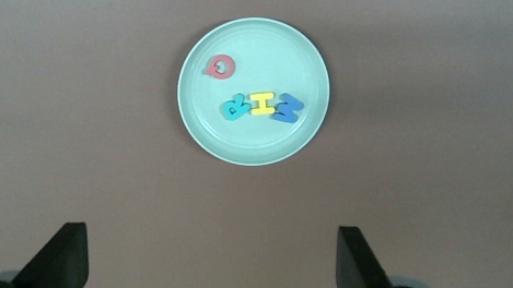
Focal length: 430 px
remaining end effector advance to the red letter - 40.9 cm
remaining end effector advance to the mint green plate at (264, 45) - 40.9 cm
Camera frame vertical offset sign from the gripper's centerline for the red letter - up
in-plane offset from the gripper's centerline to the mint green plate - right 4.2 cm; up 8.3 cm
